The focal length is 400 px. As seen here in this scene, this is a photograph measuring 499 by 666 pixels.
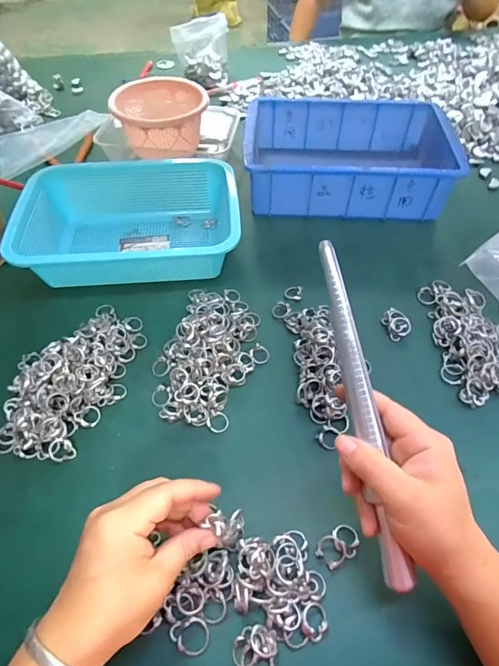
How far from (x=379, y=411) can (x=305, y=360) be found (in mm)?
151

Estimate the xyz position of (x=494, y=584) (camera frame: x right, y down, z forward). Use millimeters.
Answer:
(147, 151, 243)

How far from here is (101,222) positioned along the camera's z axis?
59.0 cm

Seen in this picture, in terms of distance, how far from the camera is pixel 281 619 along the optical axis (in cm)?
29.4

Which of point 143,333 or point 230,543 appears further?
point 143,333

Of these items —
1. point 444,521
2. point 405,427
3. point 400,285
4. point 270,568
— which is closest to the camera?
point 444,521

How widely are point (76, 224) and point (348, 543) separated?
52.2 cm

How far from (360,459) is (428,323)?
0.880 feet

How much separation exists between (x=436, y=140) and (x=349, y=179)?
0.190m

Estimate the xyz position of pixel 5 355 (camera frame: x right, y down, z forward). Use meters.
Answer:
(-0.275, 0.025, 0.457)

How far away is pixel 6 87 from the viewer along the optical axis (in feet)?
2.480

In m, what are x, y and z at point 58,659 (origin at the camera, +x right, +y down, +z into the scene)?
(-0.107, 0.183, 0.227)

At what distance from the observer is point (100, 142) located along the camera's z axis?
63.9 centimetres

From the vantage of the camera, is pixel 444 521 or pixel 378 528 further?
pixel 378 528

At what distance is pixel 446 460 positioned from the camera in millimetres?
267

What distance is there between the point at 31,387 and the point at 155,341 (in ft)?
0.436

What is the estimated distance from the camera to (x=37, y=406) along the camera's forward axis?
0.384 metres

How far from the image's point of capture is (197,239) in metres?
0.565

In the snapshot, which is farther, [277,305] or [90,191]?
[90,191]

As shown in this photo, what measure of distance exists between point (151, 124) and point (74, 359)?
0.380m

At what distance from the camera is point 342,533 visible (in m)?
0.337

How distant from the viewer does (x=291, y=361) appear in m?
0.441

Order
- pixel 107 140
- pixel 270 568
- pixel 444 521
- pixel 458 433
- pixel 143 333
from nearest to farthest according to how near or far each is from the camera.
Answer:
1. pixel 444 521
2. pixel 270 568
3. pixel 458 433
4. pixel 143 333
5. pixel 107 140
